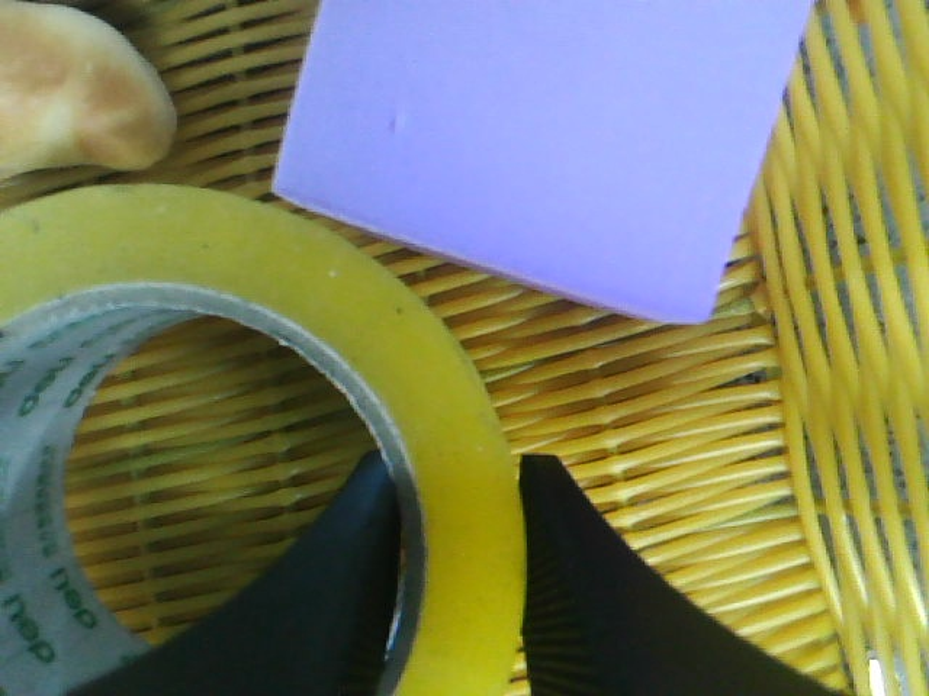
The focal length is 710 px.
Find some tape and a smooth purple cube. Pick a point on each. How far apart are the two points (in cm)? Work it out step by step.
Tape: pixel (363, 363), depth ~ 9.8 cm
Smooth purple cube: pixel (546, 138), depth ~ 9.2 cm
Difference across the image ~ 3.8 cm
Depth difference = 9.8 - 9.2 = 0.6 cm
Distance = sqrt(difference across the image**2 + depth difference**2) = sqrt(3.8**2 + 0.6**2) = 3.8 cm
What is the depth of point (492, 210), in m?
0.09
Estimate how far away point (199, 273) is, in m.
0.10
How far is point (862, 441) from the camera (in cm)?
13.6
